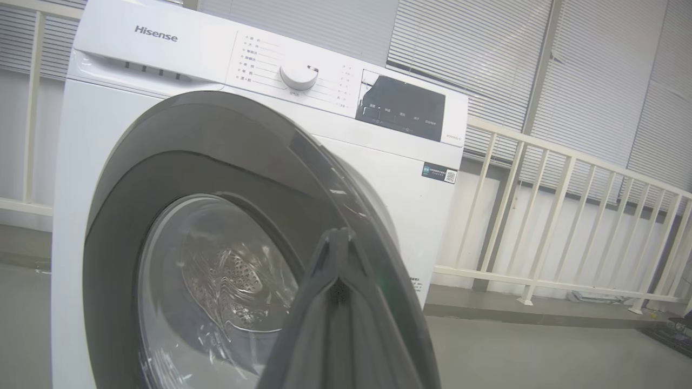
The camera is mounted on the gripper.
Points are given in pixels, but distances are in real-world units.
how far is it pixel (396, 44) to pixel (639, 238)
No need to be exact. Answer in a sentence.
distance from pixel (396, 44) to pixel (639, 238) is roughly 1.8 metres
Relative to the camera, is pixel (639, 238) nearer than pixel (63, 140)?
No.
I'd like the distance from the camera to pixel (601, 256). No need to be exact. Answer in a sentence.
The estimated depth of pixel (601, 256) from the camera is 1.4 metres.
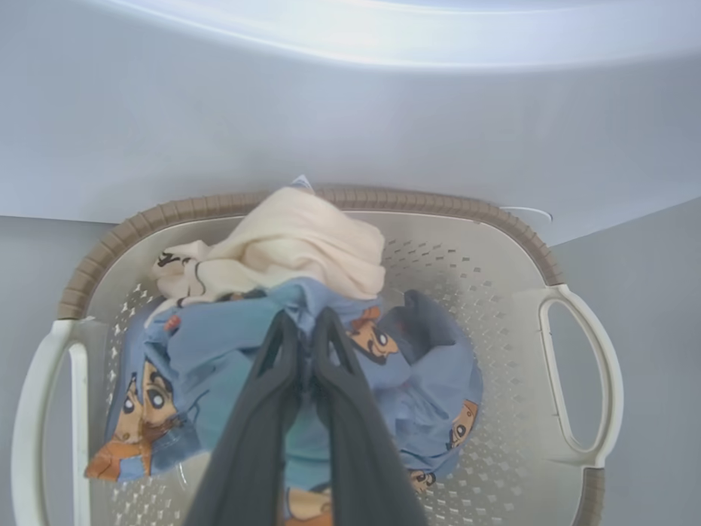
how far is it pixel (527, 51) to pixel (279, 111)
No need to be exact. Answer in a sentence.
distance from pixel (527, 51) to pixel (279, 111) is roughly 0.1 metres
Relative to the camera, is pixel (432, 230) nearer than pixel (527, 51)?
No.
I'd like the distance from the camera to pixel (44, 93). No need to be exact. Answer in a sentence.
The estimated depth of pixel (44, 93) from the camera is 0.1 metres.
